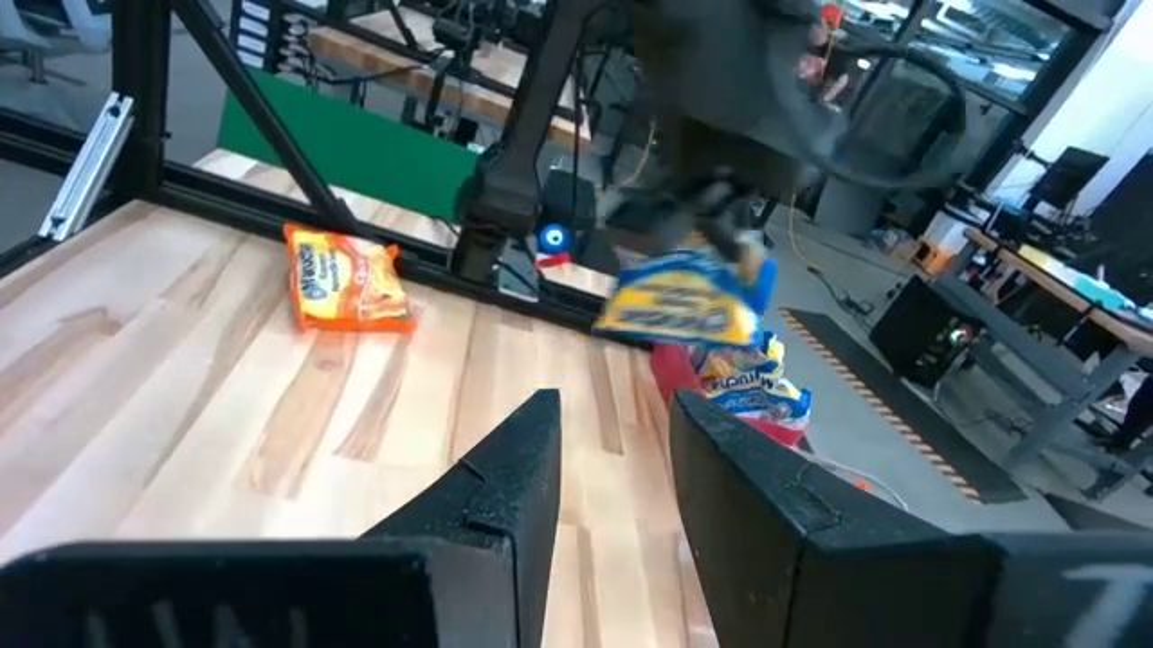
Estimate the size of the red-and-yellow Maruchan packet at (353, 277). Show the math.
Actual span: about 10.1 cm
Edge pixels: (291, 276), (399, 279)
Span in the image = sqrt((399 - 291)^2 + (279 - 276)^2) = 108 px
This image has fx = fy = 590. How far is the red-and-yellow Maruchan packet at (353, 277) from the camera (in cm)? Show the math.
Distance = focal length * actual span / span in the image = 590 * 10.1 / 108 = 55.2 cm
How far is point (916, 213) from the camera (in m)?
5.476
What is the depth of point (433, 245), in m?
0.731
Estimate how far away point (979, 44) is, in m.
4.294
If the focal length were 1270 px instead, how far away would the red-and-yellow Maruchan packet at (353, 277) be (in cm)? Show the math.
Distance = focal length * actual span / span in the image = 1270 * 10.1 / 108 = 118.8 cm
